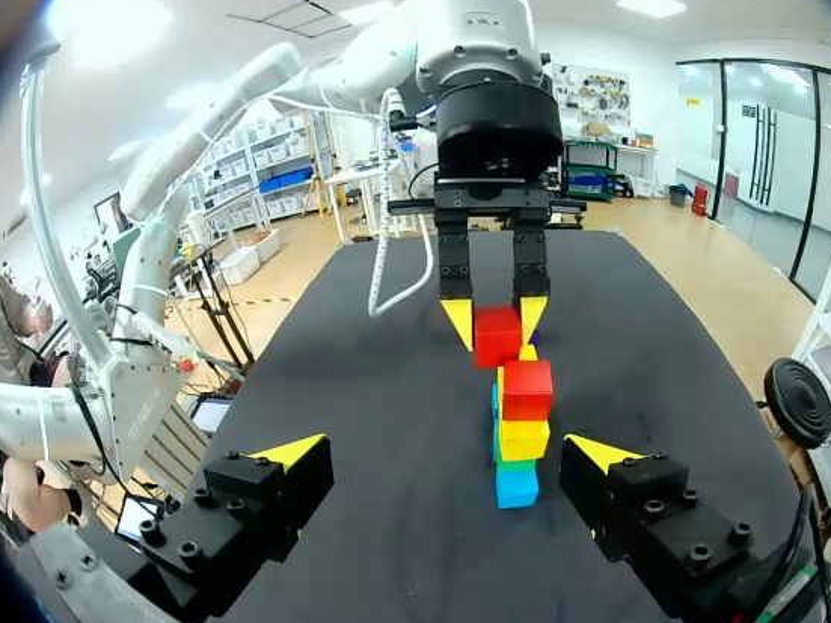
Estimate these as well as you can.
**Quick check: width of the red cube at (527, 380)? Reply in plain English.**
About 3.0 cm, judging by the image.

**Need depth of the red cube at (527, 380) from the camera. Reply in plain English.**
Approximately 19.3 cm.

